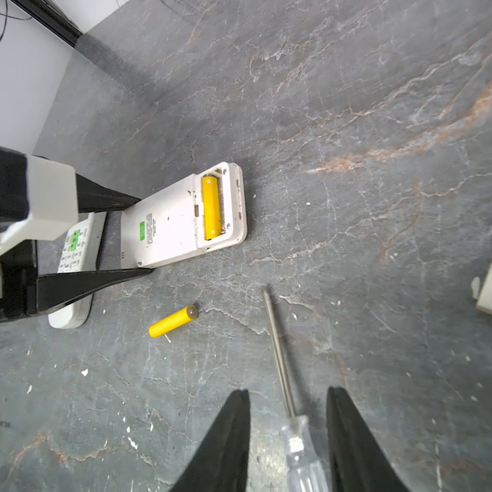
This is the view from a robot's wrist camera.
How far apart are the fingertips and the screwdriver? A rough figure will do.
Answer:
approx 7cm
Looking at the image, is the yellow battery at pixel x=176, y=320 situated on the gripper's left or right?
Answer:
Going by the photo, left.
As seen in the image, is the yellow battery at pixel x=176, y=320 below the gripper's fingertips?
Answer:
No.
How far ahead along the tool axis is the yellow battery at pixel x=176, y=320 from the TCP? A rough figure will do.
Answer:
It's 9cm.
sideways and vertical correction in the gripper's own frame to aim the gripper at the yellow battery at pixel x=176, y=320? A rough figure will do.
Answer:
It's 8cm left and 5cm down in the gripper's frame.
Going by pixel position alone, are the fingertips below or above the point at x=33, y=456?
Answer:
The fingertips appear above the point at x=33, y=456 in the shot.
